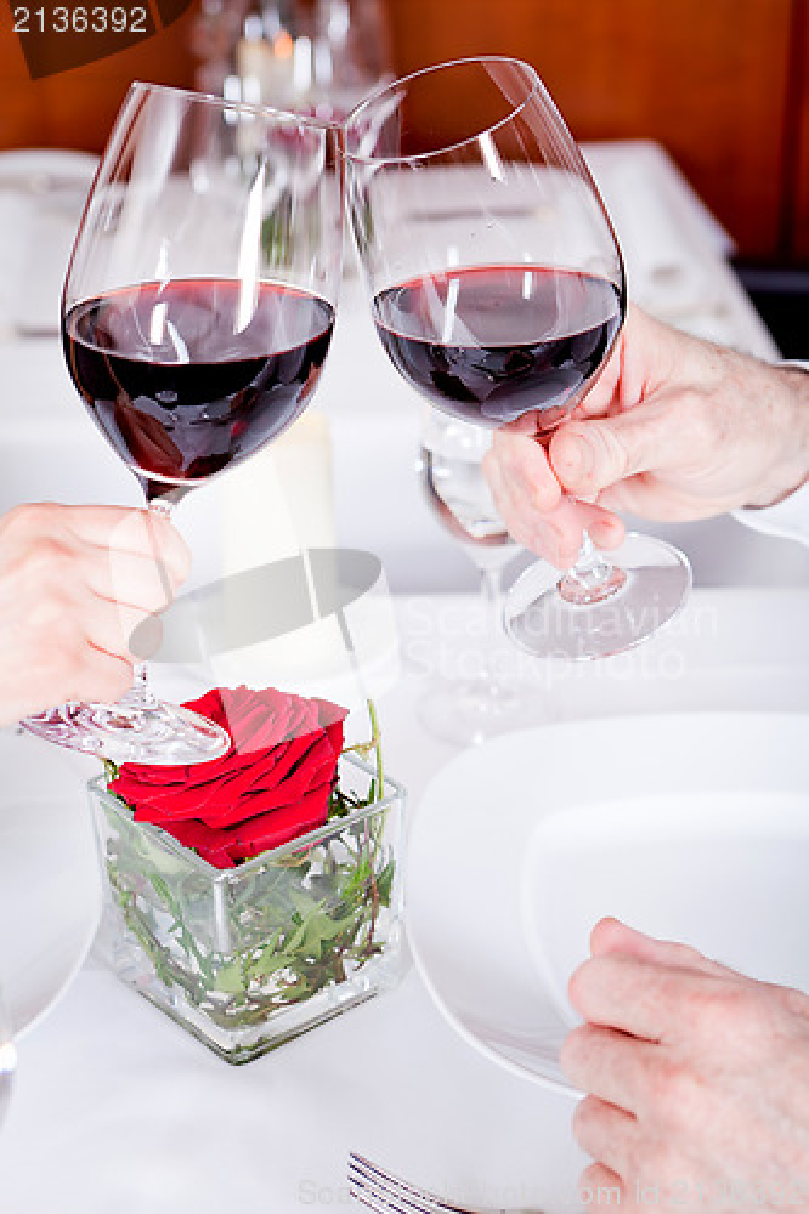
[request] What's the depth to the wine glass near (195, 326)?
[reply] 0.694 m.
[request] Longest side of the wine glass near (195, 326) — how long?
[reply] Looks like 0.210 m.
[request] What's the span of the square glass vase near (256, 921) along its longest direction?
[reply] I'd guess 0.099 m.
[request] Would you say the wine glass near (195, 326) is wider than 0.045 m? True or false?
[reply] true
[request] Judging by the image, how wide do you think the red rose near (244, 775) is?
[reply] It's about 0.074 m across.
[request] Find the depth of the red rose near (244, 775).
[reply] About 0.701 m from the camera.
[request] I'd like to know the distance between the red rose near (244, 775) and the square glass vase near (256, 921).
[reply] Around 0.048 m.
